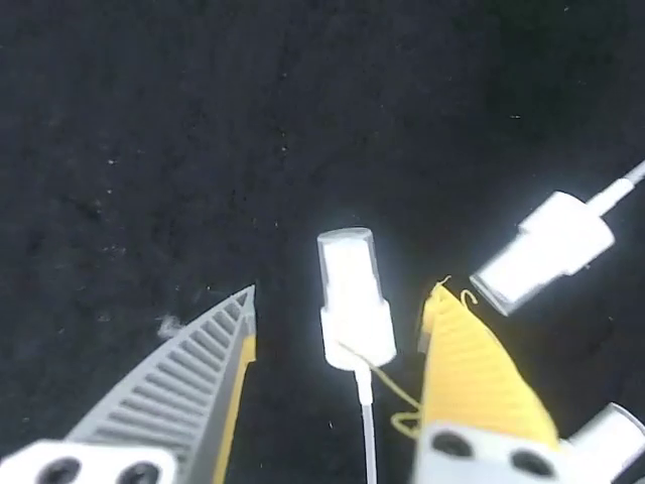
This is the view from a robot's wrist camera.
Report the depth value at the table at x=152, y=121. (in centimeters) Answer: 15 centimeters from the camera.
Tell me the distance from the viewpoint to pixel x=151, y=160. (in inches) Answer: Its depth is about 6 inches.
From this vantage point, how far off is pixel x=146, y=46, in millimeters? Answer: Estimated at 143 millimeters.
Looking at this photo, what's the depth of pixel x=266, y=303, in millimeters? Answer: 161 millimeters from the camera.
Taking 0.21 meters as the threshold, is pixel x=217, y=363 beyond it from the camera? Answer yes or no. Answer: no
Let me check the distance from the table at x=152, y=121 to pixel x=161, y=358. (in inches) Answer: I'd say 3 inches.
